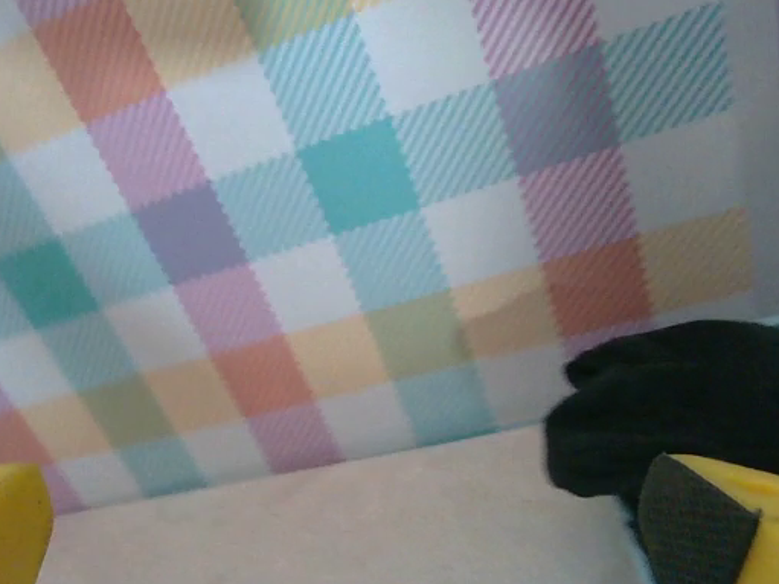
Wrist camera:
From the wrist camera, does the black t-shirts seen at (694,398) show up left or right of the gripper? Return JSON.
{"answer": "right"}
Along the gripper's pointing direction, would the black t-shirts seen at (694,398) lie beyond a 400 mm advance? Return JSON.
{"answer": false}
